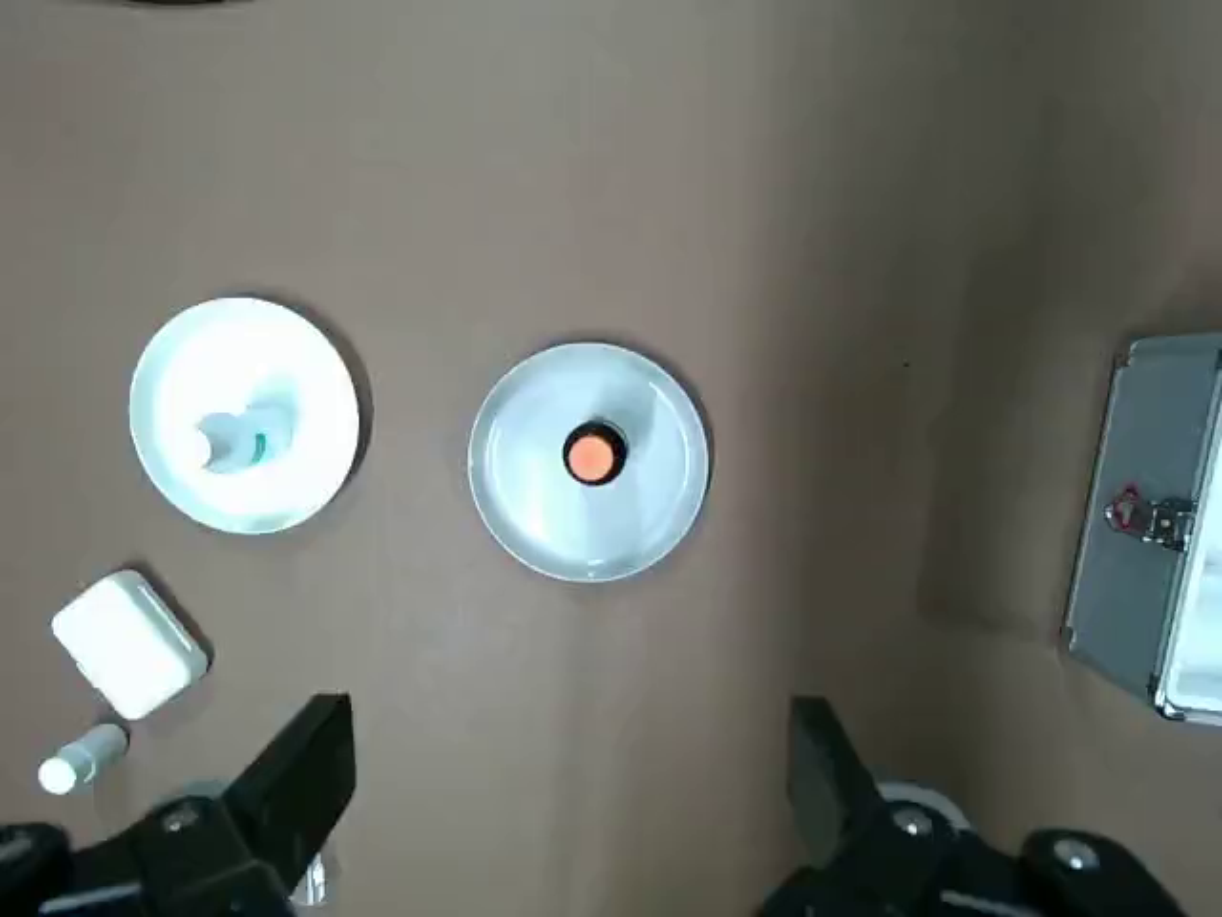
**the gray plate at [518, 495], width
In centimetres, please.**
18.9 centimetres

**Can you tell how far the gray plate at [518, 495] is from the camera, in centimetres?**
58.9 centimetres

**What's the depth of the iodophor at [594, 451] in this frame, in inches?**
19.1 inches

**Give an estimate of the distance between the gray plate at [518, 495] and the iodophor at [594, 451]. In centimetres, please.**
12.5 centimetres

